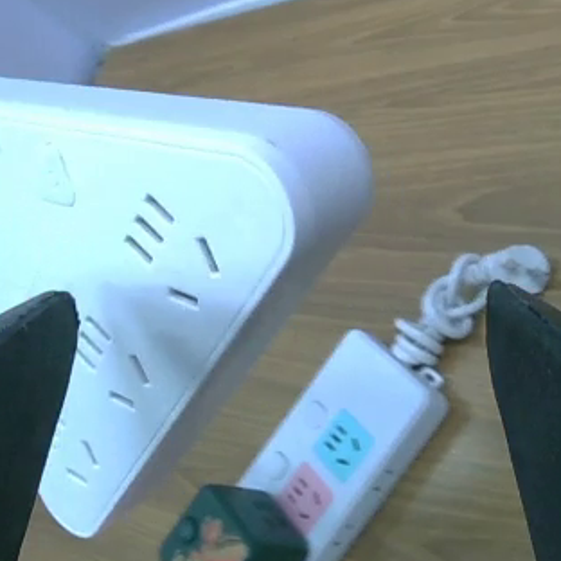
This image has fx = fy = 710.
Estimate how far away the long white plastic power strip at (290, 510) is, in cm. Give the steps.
Real span ~ 8.2 cm
Opposite edges: (242, 475), (345, 551)
Span in the image = sqrt((345 - 242)**2 + (551 - 475)**2) = 128 px
Depth = focal length * real span / span in the image = 710 * 8.2 / 128 = 45.5 cm
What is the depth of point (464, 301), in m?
0.450
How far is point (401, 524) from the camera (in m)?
0.424
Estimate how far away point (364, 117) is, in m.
0.580
